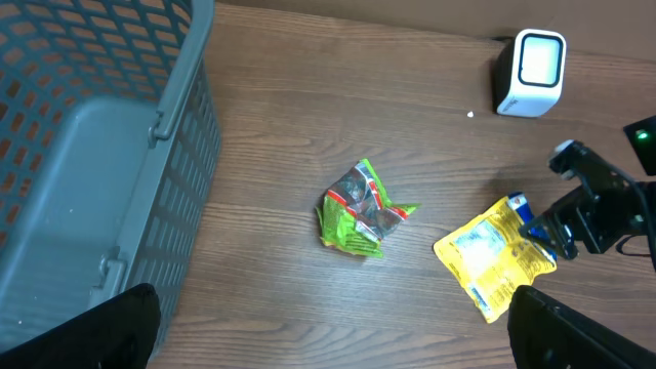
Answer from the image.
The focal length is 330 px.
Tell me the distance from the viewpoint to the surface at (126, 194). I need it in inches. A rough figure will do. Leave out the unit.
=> 20
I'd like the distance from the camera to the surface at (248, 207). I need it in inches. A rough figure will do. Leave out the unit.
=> 20
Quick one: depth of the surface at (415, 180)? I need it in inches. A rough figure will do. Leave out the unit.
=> 22
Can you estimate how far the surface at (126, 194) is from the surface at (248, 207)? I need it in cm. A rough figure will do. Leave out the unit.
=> 18
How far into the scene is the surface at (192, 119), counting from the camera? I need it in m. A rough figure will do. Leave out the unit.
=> 0.33
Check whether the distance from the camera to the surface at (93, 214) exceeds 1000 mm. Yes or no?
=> no
